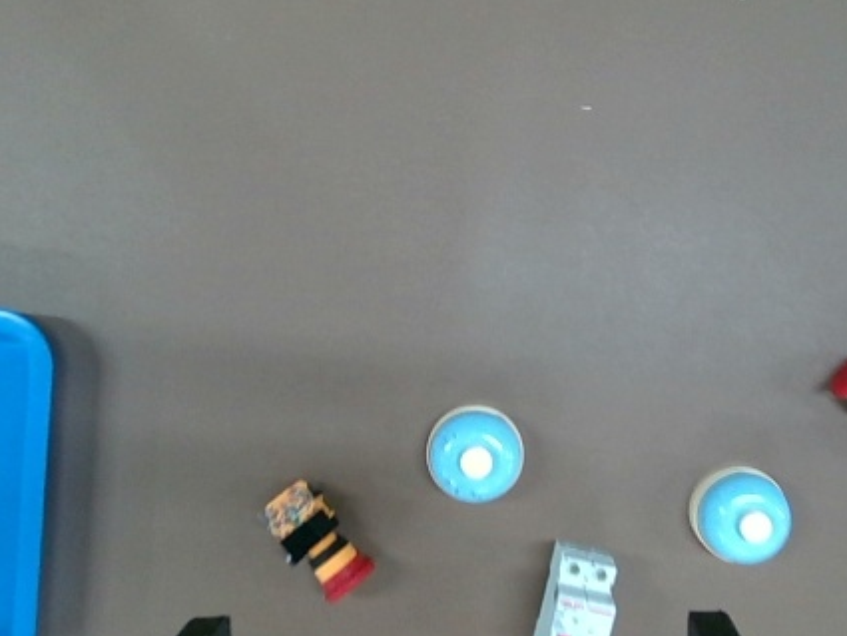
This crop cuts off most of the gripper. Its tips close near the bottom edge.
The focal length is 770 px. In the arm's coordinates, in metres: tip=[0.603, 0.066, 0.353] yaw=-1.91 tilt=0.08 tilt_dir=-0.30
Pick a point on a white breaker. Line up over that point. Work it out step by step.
White breaker: pixel (578, 611)
Going straight down, the gripper lands at: (491, 423)
Offset right in the image ≈ 0.052 m
Offset up in the image ≈ -0.110 m
Image right, in the arm's axes = (cos(yaw), sin(yaw)) = (cos(-1.91), sin(-1.91)) = (-0.333, -0.943)
Image up, in the arm's axes = (-sin(yaw), cos(yaw)) = (0.943, -0.333)
Move = offset right × image right + offset up × image up = 0.052 × (-0.333, -0.943) + (-0.110) × (0.943, -0.333) = (-0.121, -0.012) m
New position = tip + move = (0.603, 0.066) + (-0.121, -0.012) = (0.482, 0.054) m
Distance to move = √((-0.121)² + (-0.012)²) = 0.122 m
Lined up to begin with (within 0.02 m)? 0.122 ≥ 0.02, so no
